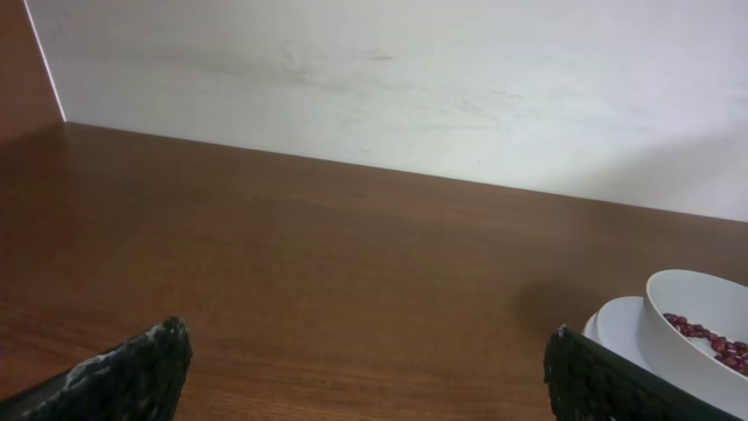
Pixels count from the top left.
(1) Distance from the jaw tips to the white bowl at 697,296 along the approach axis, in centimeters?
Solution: approximately 17.4 cm
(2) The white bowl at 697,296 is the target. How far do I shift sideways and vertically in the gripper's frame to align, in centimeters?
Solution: right by 26.3 cm and down by 12.4 cm
